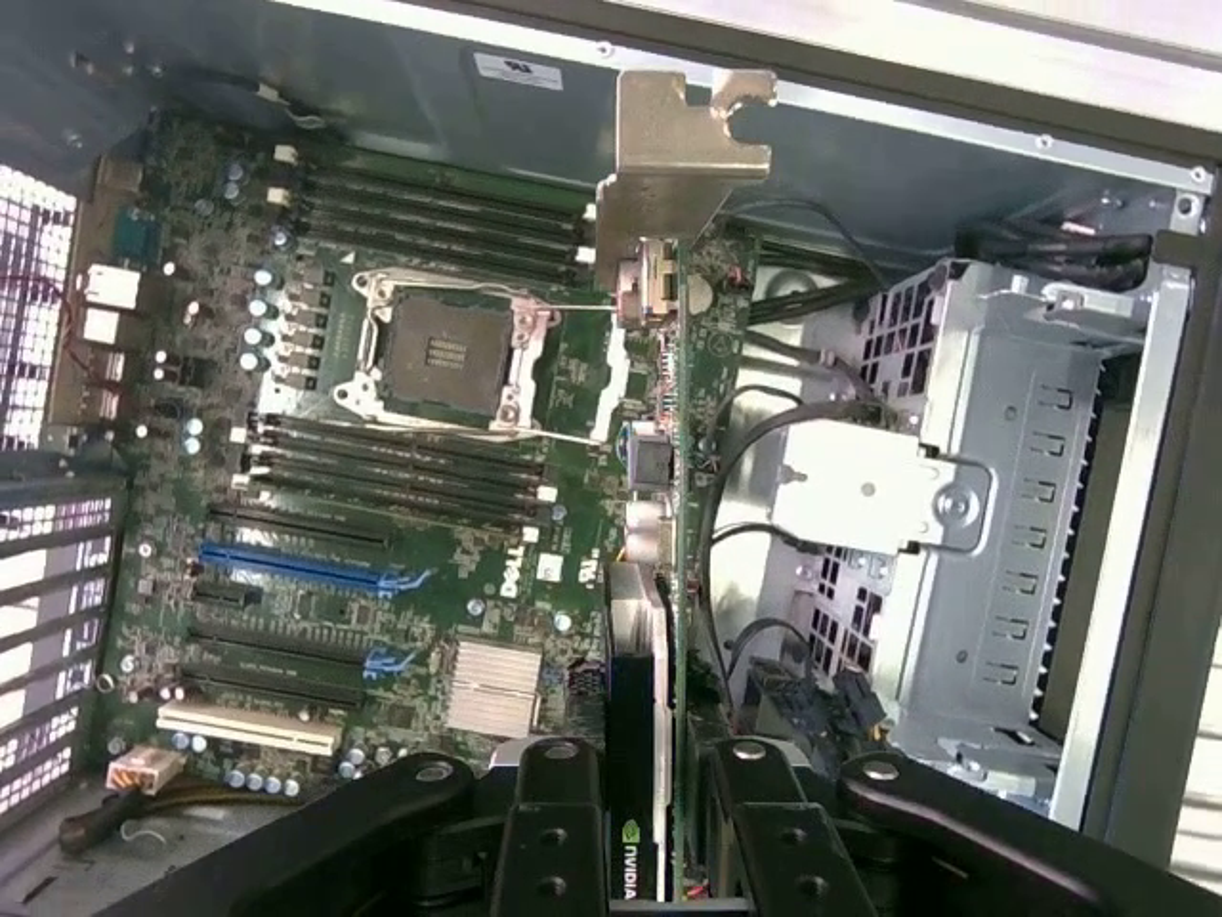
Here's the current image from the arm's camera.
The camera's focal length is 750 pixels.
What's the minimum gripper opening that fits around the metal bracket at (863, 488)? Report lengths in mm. Roughly 48 millimeters
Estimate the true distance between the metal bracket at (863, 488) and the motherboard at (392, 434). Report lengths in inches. Roughly 8.7 inches
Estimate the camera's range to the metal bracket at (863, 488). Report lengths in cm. Roughly 29.9 centimeters
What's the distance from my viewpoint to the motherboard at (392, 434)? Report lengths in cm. Roughly 36.9 centimeters
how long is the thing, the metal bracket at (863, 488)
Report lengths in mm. Roughly 83 millimeters
